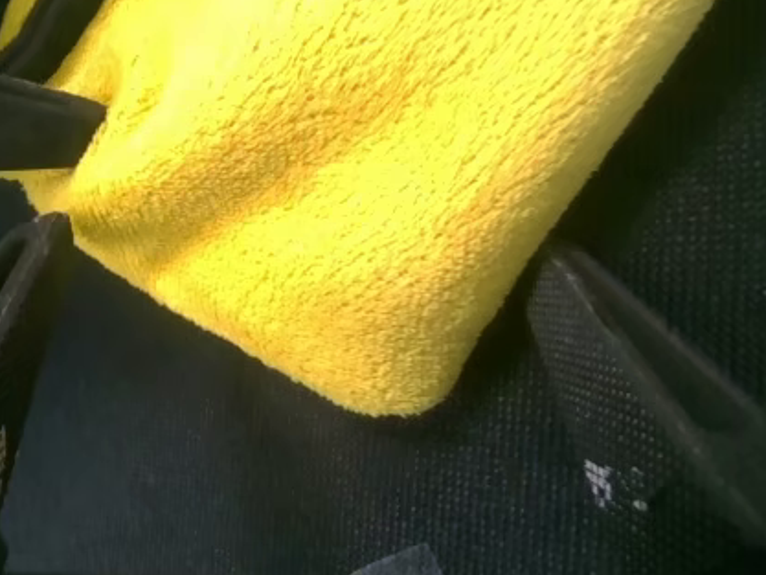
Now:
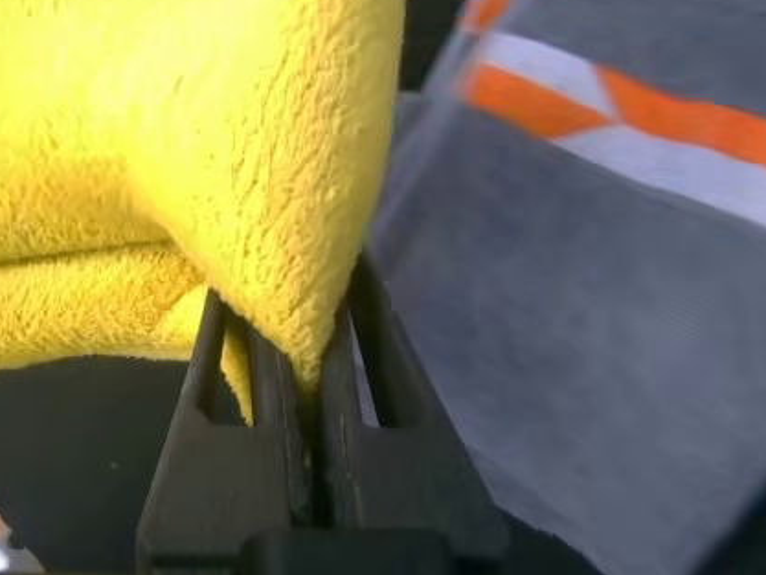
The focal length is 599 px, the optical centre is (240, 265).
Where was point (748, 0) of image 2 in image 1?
out of view
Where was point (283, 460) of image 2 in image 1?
on the gripper
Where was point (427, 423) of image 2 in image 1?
on the gripper
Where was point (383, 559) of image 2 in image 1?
on the gripper
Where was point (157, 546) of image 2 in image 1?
on the gripper
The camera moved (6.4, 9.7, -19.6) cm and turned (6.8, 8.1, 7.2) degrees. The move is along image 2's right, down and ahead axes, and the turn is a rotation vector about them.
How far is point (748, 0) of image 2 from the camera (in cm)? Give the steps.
Same point in image 1: out of view, so can't triangulate
Estimated depth: about 20.8 cm
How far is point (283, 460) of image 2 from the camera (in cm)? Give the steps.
Same point in image 1: it moves with the camera, so can't triangulate
Estimated depth: about 7.6 cm
